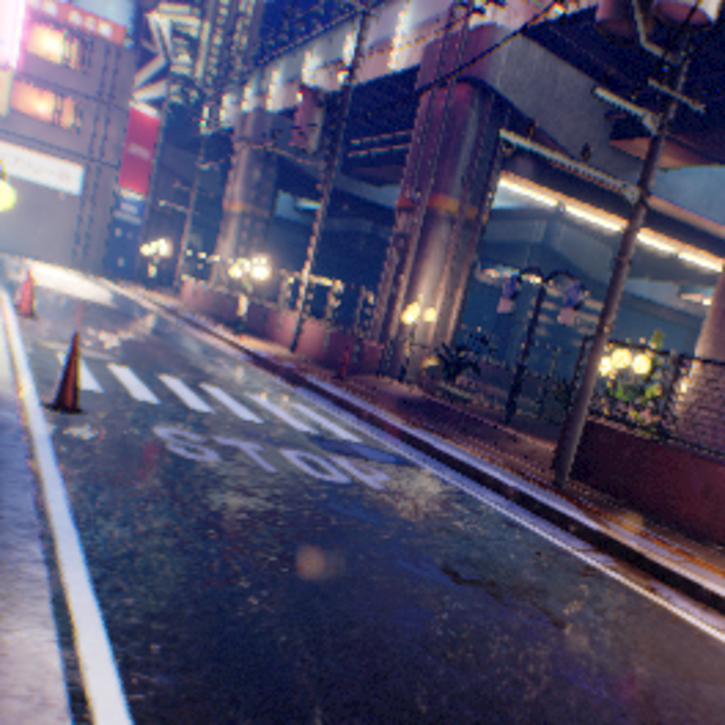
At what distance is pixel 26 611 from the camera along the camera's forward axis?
450cm

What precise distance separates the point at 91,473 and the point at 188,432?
3.11 metres

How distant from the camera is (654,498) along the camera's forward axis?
11.7 meters

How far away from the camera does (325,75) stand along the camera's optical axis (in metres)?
38.4

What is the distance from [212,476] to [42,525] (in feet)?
9.17

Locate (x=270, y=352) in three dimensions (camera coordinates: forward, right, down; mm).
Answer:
(25251, -2346, -26)

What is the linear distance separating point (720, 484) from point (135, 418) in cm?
721

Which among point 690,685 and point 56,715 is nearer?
point 56,715

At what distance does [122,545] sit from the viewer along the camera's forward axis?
5.96 meters

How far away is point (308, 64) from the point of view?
40.5 m

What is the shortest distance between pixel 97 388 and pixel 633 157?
18306 mm

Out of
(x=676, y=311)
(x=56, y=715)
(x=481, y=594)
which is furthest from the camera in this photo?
(x=676, y=311)

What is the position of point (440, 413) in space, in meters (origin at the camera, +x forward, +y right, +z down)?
(18.55, 1.71, 1.16)

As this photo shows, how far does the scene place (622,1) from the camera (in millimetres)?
12297

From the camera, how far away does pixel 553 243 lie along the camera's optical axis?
5003 centimetres

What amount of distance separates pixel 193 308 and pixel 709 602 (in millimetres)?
34972

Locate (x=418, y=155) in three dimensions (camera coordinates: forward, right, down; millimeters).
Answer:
(25494, 1735, -5337)

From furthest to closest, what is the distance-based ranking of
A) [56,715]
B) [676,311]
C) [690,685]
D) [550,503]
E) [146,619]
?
[676,311], [550,503], [690,685], [146,619], [56,715]

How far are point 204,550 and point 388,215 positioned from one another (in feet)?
140

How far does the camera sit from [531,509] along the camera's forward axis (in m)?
11.0

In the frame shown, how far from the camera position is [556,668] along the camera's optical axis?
5286mm

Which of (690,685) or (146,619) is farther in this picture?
(690,685)

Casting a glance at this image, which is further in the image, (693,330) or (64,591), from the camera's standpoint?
(693,330)
